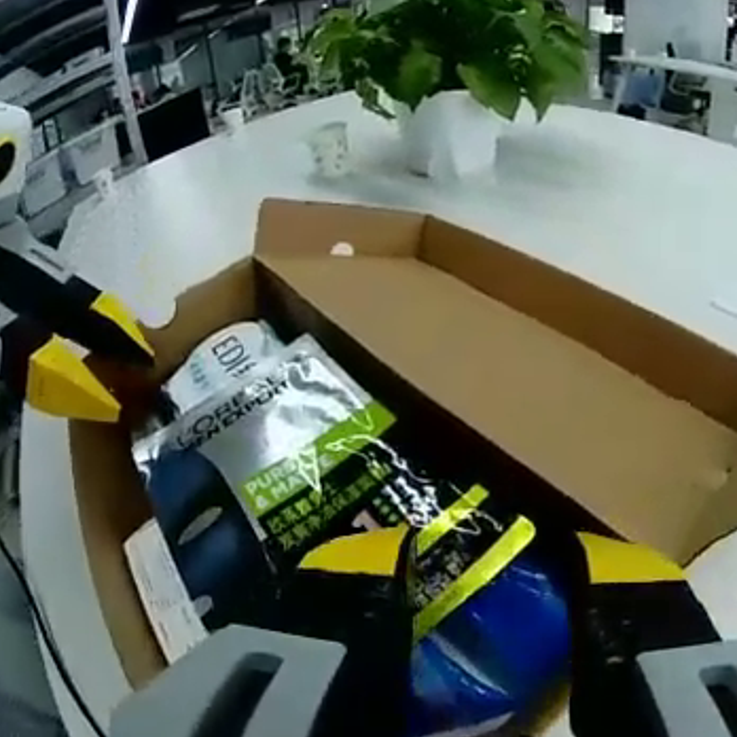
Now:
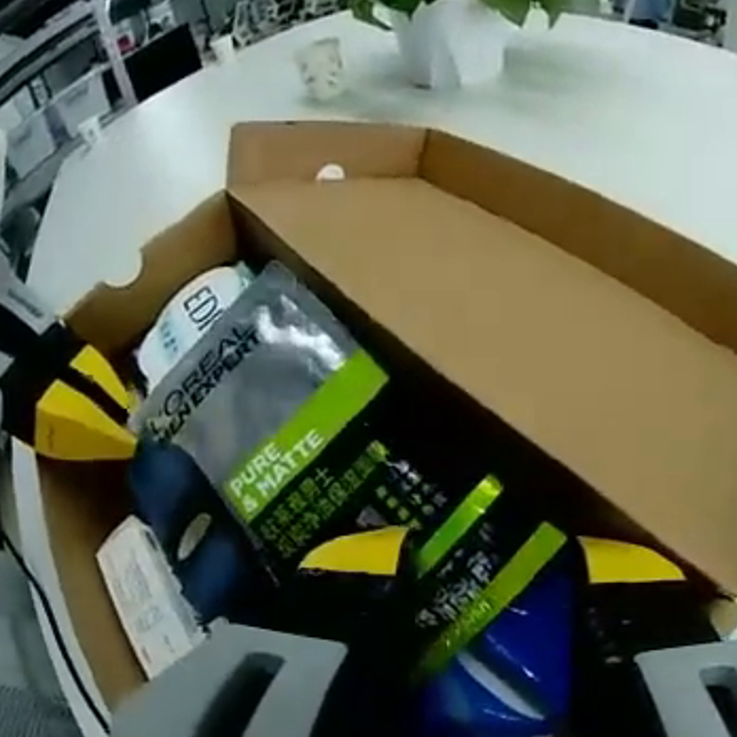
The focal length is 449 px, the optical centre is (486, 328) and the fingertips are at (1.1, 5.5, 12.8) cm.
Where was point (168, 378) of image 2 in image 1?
[199, 406]
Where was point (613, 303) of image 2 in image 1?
[579, 364]
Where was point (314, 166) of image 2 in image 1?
[328, 242]
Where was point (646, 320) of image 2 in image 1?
[611, 381]
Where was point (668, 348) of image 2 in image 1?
[624, 398]
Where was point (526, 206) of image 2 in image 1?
[508, 285]
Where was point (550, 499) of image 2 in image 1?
[538, 511]
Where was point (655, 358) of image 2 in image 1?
[611, 405]
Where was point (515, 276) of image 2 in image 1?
[497, 340]
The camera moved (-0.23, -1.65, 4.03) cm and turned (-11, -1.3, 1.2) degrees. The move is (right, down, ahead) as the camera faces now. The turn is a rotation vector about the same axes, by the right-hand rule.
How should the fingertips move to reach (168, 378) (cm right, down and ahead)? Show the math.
Same point in image 1: (199, 406)
Lens distortion: too large to triangulate
Estimated depth ≈ 15.9 cm
Right of the camera ≈ -13.9 cm
Down from the camera ≈ 2.1 cm
From the fingertips = (right, down, depth) - fingertips = (-13.9, 2.1, 15.9) - (1.1, 5.5, 12.8) = (-15.0, -3.4, 3.1) cm
Would closing now pinch that exact spot? no
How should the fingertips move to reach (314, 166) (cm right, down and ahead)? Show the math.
Same point in image 1: (328, 242)
Lens distortion: too large to triangulate
Estimated depth ≈ 25.7 cm
Right of the camera ≈ -11.0 cm
Down from the camera ≈ -10.4 cm
From the fingertips = (right, down, depth) - fingertips = (-11.0, -10.4, 25.7) - (1.1, 5.5, 12.8) = (-12.1, -15.9, 12.9) cm
Would closing now pinch that exact spot? no
